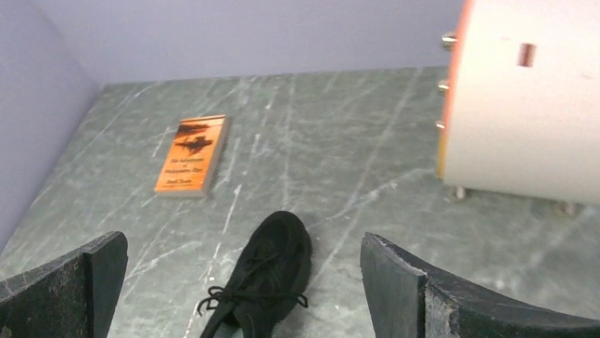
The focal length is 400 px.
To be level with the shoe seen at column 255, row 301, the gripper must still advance 138 millimeters.
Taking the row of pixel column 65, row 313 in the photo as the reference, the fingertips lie above it.
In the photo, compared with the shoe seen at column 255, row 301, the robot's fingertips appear higher.
